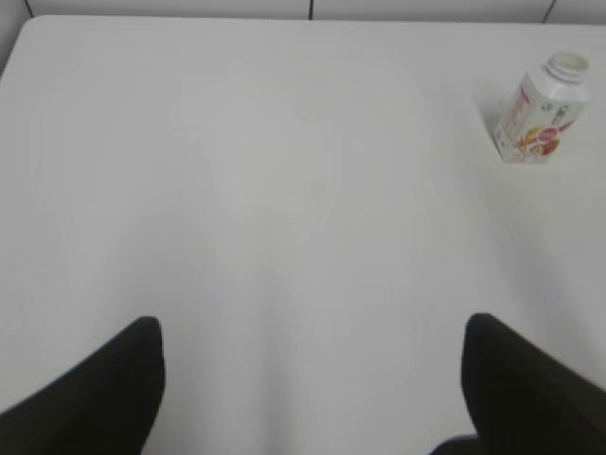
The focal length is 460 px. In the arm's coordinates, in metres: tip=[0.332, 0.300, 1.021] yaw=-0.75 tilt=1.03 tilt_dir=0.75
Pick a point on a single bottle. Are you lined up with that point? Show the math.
Single bottle: pixel (541, 122)
Where the gripper would land if lowered vertically: below the picture
Gap right in the picture ≈ 0.218 m
Gap up in the picture ≈ 0.270 m
Picture right, in the arm's axes = (cos(yaw), sin(yaw)) = (cos(-0.75), sin(-0.75)) = (0.732, -0.682)
Picture up, in the arm's axes = (-sin(yaw), cos(yaw)) = (0.682, 0.732)
Move = gap right × picture right + gap up × picture up = 0.218 × (0.732, -0.682) + 0.270 × (0.682, 0.732) = (0.344, 0.049) m
Target = tip + move = (0.332, 0.300) + (0.344, 0.049) = (0.676, 0.349) m
Distance to move = √(0.344² + 0.049²) = 0.347 m
Lined up (within 0.02 m)? 0.347 ≥ 0.02, so no
